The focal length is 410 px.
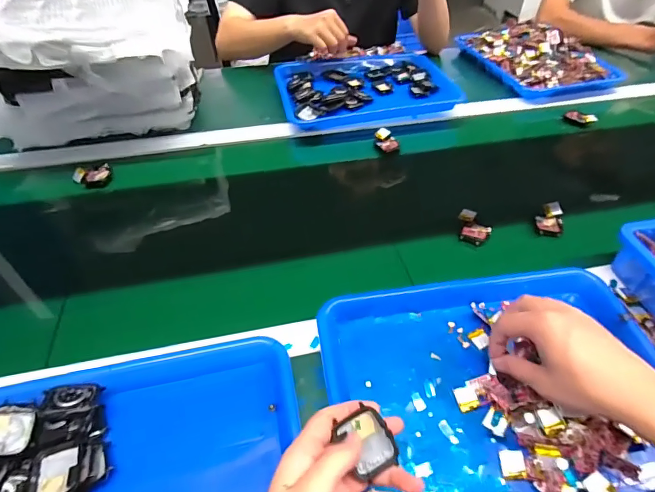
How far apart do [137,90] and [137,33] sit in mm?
81

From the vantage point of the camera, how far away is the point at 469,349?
42.5cm

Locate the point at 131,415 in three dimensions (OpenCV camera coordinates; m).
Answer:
(-0.182, 0.157, 0.382)

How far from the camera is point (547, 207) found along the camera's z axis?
56.4 cm

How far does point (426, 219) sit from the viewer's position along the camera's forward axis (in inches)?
40.03

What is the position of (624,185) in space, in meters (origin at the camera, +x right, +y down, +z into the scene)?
(0.895, -0.182, 1.201)

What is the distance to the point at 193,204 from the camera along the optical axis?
2.607 ft

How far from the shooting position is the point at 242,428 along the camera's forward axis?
14.87 inches

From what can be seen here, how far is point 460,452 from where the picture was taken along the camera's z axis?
13.97 inches

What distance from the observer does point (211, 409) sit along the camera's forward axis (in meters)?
0.390

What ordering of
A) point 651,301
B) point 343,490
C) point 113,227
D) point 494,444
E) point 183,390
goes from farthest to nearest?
point 113,227 → point 651,301 → point 183,390 → point 494,444 → point 343,490

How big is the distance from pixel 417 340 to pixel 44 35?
2.088 ft

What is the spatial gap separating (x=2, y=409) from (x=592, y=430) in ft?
1.662

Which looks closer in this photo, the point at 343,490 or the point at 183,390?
the point at 343,490

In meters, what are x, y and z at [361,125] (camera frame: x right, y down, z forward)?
(0.061, -0.214, 0.733)

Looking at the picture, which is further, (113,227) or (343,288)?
(343,288)

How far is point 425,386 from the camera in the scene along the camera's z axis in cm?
39.5

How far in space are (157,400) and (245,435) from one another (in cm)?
9.1

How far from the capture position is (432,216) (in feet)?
3.319

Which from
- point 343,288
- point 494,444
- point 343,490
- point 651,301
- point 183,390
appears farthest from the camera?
point 343,288

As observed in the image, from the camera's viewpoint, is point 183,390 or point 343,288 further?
point 343,288

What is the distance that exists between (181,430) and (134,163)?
0.469 metres

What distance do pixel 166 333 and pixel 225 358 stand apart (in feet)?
1.891
